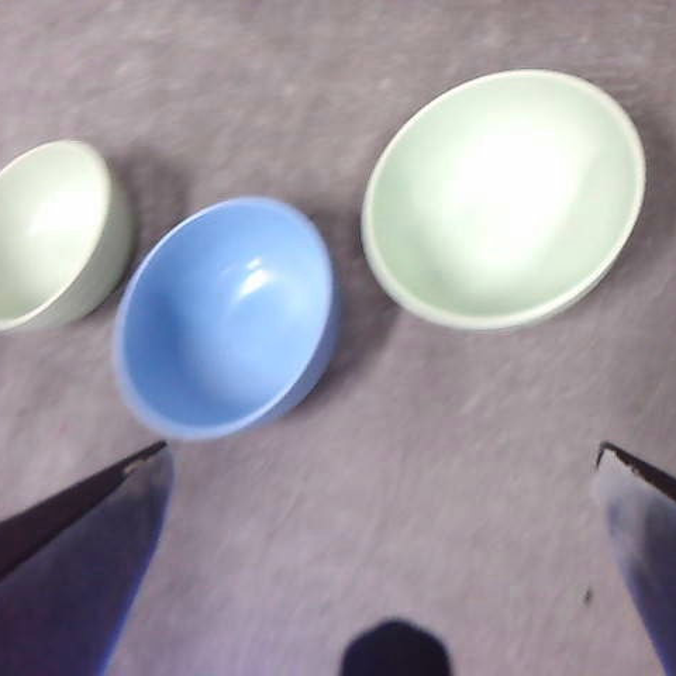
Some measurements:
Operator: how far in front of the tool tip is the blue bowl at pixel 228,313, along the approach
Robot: 26.7 cm
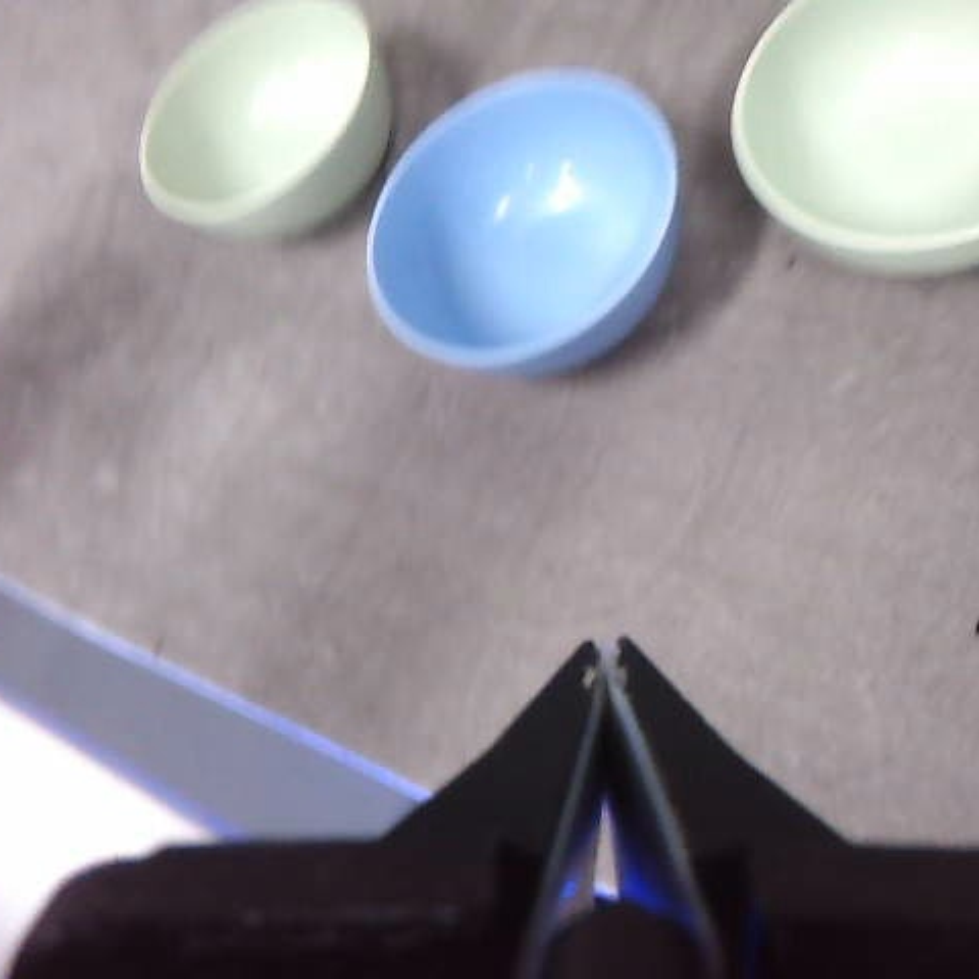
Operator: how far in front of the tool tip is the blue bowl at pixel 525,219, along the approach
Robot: 32.5 cm
